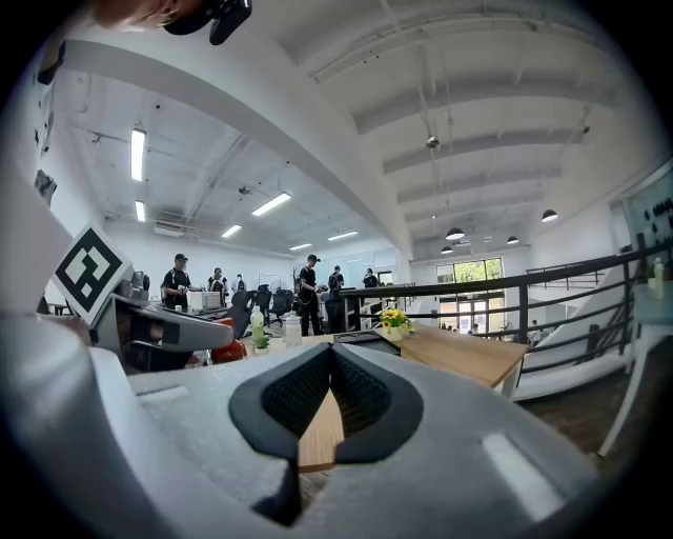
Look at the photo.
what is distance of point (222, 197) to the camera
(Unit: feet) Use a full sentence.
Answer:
The picture puts point (222, 197) at a depth of 12.0 feet.
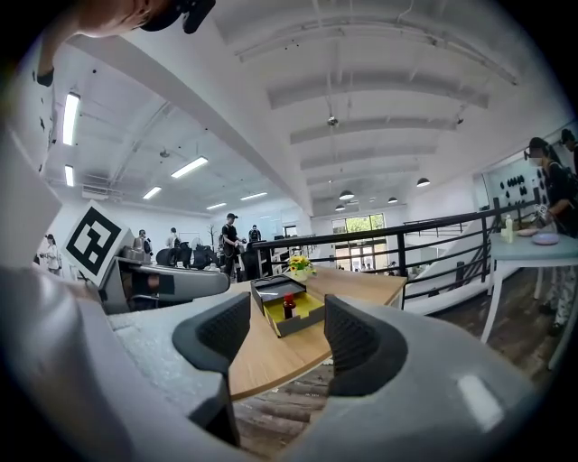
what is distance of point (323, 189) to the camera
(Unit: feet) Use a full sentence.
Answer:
The picture puts point (323, 189) at a depth of 20.1 feet.
